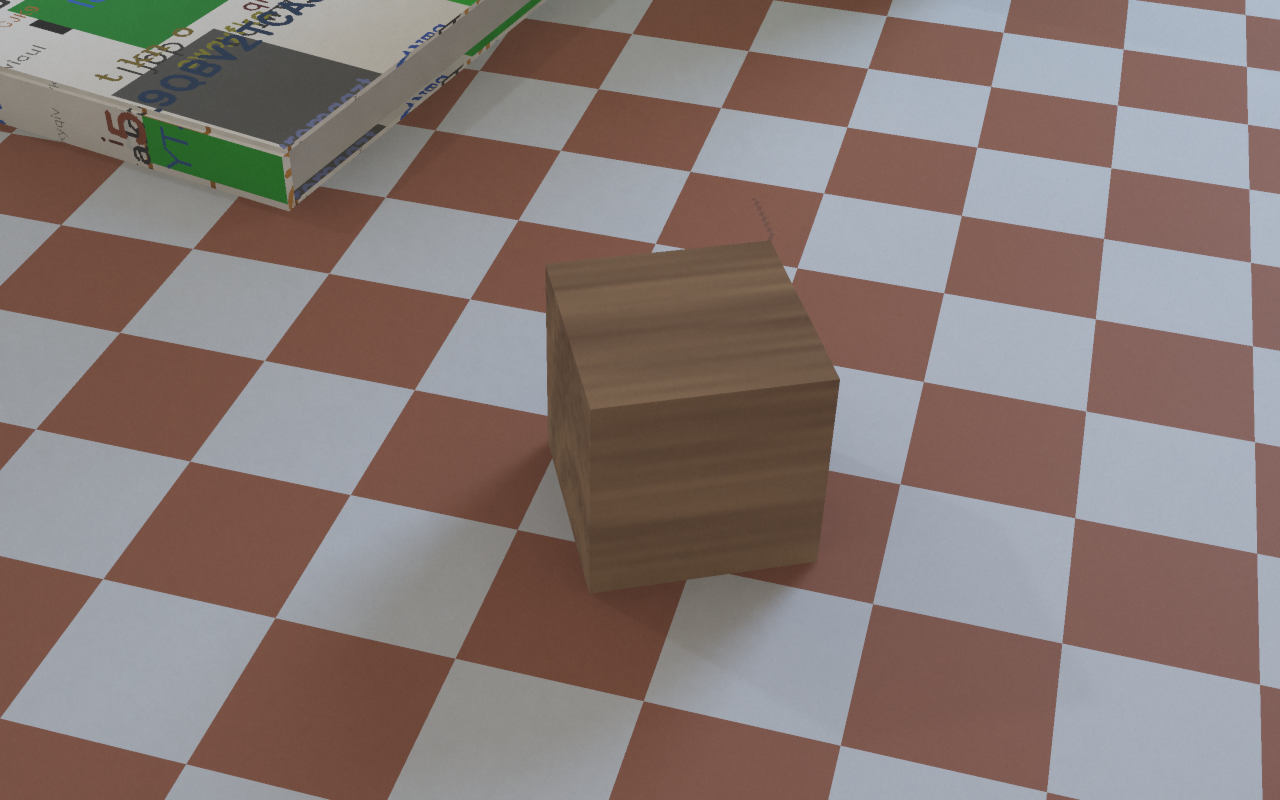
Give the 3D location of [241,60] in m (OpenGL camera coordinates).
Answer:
(-0.073, 0.062, -0.306)

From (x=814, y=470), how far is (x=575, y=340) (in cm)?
3.5

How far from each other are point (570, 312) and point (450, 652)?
46mm

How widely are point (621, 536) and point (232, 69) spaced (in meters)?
0.138

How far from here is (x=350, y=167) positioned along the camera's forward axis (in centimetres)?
30.0

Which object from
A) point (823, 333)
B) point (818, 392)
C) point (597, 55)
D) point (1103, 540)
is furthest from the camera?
point (597, 55)

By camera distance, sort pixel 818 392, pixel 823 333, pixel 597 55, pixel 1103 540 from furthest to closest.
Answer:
pixel 597 55, pixel 823 333, pixel 1103 540, pixel 818 392

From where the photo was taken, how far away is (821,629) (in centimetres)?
21.5

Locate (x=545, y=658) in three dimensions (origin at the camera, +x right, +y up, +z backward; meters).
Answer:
(-0.012, -0.032, -0.210)

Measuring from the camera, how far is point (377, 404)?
24.8 cm

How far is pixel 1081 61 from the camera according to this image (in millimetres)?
339

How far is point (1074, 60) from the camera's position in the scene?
0.339 metres

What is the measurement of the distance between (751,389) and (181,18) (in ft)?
0.554

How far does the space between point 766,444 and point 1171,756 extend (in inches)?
2.41

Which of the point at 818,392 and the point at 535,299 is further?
the point at 535,299

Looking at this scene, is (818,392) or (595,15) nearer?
(818,392)

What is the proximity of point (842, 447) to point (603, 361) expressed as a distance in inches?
2.01

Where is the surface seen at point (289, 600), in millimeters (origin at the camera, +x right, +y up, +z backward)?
(-45, -26, -217)

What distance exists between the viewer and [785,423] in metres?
0.208

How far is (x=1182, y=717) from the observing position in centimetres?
20.5

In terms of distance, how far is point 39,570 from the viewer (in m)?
0.220

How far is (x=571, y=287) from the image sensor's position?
219mm

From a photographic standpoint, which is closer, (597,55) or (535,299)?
(535,299)
